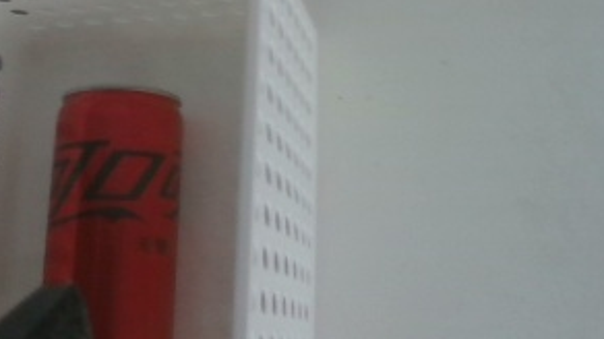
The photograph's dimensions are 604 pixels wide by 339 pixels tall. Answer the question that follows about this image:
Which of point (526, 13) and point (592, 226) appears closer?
point (592, 226)

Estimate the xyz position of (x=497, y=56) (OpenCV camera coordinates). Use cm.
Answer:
(9.0, -5.2, 42.6)

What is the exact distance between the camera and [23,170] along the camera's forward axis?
472 mm

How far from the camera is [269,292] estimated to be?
0.314 metres

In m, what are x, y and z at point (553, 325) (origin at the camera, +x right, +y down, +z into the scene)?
(0.106, 0.066, 0.396)

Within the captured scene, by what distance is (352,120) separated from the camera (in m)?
0.437

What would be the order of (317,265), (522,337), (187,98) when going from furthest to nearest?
(187,98) > (317,265) > (522,337)

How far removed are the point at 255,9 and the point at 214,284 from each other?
0.173 m

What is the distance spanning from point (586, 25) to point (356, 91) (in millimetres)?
110

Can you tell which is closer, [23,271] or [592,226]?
[592,226]

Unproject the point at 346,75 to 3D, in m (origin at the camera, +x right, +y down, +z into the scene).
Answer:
(0.021, -0.045, 0.443)

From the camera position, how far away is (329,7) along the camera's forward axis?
45.3 cm

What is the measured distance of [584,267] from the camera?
0.397 m

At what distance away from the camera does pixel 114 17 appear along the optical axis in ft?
1.488

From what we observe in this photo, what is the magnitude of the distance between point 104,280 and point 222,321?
0.202ft

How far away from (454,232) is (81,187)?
0.161 metres

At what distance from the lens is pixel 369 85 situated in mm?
439

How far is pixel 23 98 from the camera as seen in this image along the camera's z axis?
0.479 meters

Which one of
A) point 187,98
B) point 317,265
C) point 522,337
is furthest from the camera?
point 187,98

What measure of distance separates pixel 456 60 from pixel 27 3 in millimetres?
201

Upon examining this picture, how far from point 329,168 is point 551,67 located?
11.1 centimetres

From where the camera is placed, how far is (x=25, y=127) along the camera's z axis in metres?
0.476

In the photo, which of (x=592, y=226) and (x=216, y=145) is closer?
(x=592, y=226)
